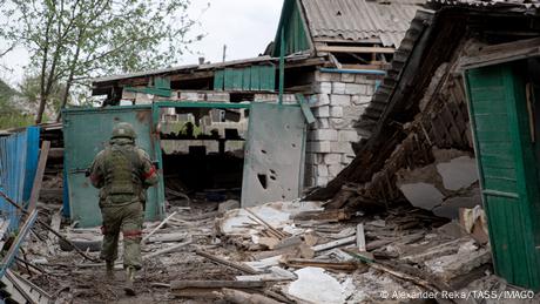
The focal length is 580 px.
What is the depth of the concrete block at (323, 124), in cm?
1260.2
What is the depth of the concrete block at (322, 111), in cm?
1257.4
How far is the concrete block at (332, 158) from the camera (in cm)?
1260.2
